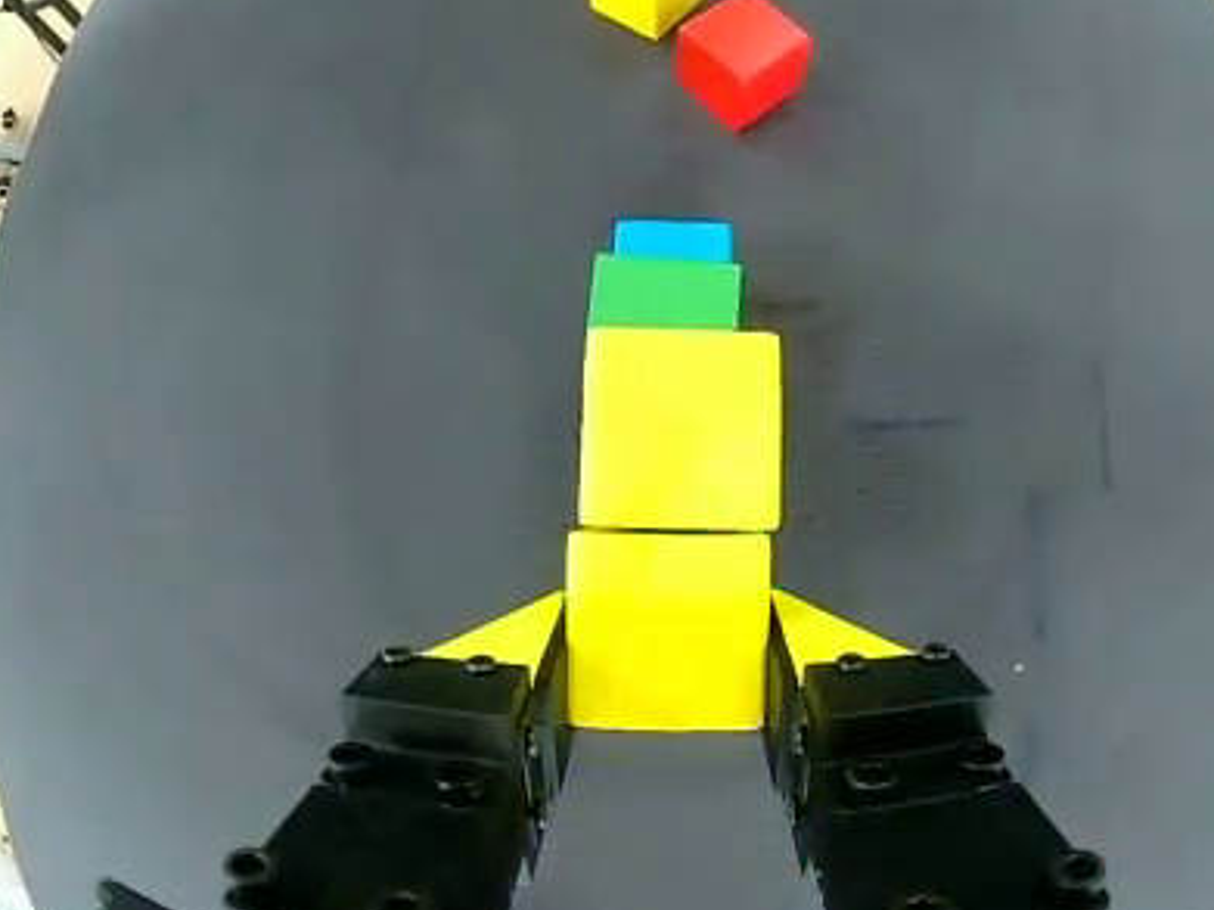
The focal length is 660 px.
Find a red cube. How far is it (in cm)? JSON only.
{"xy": [743, 51], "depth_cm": 18.1}
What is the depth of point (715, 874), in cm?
15.3
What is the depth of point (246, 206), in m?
0.194
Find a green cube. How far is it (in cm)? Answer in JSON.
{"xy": [641, 290], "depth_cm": 13.0}
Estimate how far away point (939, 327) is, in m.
0.193
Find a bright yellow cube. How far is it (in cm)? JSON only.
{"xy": [665, 610], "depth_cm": 9.8}
